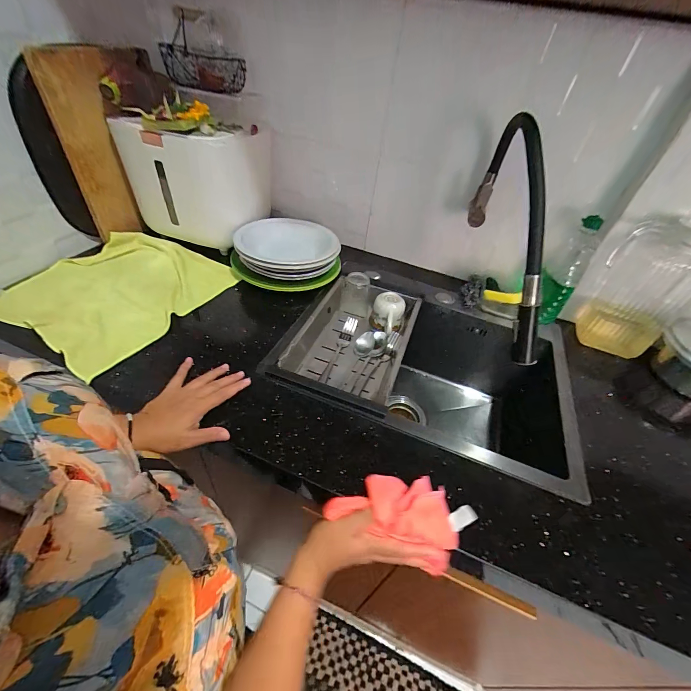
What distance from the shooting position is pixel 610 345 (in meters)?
0.661

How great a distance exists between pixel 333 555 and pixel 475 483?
21.1cm

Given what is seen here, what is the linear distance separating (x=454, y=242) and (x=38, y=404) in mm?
763

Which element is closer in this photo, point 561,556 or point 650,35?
point 561,556

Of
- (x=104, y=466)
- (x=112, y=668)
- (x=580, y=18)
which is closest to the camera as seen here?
(x=112, y=668)

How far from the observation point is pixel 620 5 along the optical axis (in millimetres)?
452

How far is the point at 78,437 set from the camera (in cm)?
24.1

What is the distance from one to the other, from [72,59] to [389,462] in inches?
32.41

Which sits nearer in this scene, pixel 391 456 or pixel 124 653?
pixel 124 653

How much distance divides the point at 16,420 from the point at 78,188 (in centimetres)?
64.2

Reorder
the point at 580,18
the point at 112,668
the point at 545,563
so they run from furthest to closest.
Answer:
1. the point at 580,18
2. the point at 545,563
3. the point at 112,668

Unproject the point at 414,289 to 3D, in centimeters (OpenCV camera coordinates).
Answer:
(15.8, -12.9, 74.5)

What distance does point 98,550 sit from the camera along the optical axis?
7.05 inches

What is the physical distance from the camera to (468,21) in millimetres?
401

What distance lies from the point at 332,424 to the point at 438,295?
0.416m

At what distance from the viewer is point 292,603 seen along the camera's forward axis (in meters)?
0.339

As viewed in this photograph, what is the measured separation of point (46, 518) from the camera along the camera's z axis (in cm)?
17.7

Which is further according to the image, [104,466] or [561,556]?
[561,556]

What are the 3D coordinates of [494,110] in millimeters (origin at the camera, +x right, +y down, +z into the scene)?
(244, -384, 532)

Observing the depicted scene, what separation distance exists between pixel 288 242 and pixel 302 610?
26.16 inches

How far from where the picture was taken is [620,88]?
0.524 meters

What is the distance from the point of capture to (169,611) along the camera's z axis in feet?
0.572

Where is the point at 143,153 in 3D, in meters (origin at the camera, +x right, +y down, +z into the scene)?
(-0.375, -0.356, 0.604)
